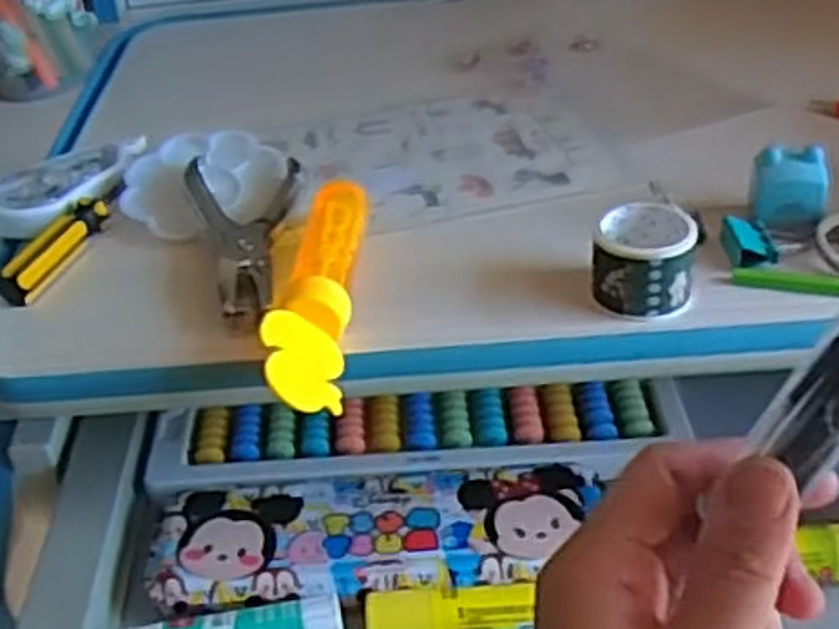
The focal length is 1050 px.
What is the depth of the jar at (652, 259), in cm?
39.6
